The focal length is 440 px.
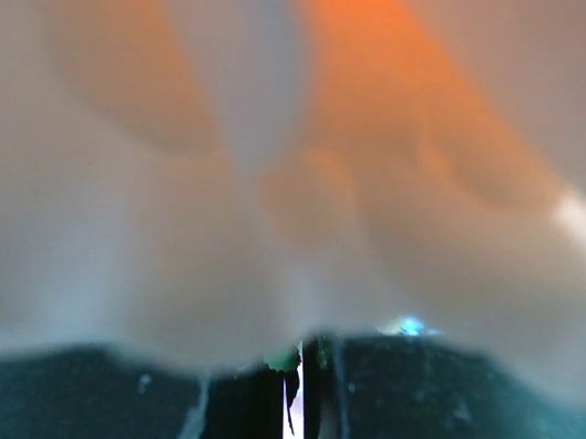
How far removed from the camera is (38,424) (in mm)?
31

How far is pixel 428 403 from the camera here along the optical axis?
0.032 metres

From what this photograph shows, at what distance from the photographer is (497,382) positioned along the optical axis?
0.032 metres

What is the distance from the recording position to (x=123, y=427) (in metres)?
0.031

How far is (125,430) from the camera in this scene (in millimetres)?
30

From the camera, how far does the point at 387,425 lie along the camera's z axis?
0.031 metres

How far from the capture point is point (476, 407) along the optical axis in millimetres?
31

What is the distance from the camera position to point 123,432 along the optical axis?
0.030m

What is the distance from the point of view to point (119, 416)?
31 millimetres
